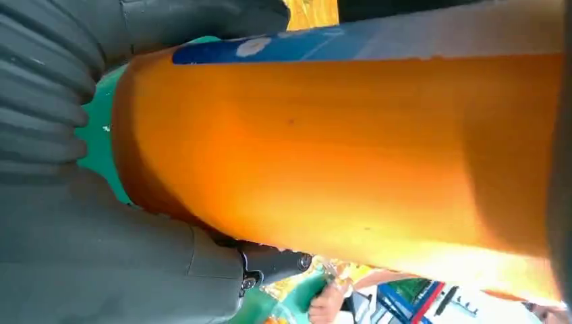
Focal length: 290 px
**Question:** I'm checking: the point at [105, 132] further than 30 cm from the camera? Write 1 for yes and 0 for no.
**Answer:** 0

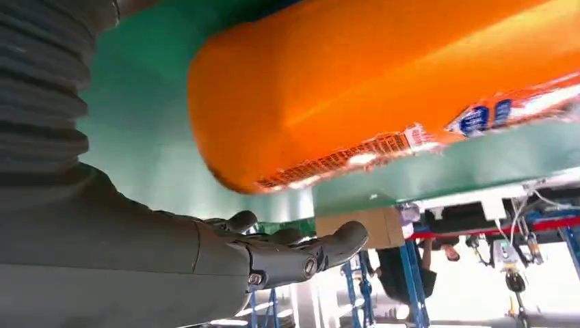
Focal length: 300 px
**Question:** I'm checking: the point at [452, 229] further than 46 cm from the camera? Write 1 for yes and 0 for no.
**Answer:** 1

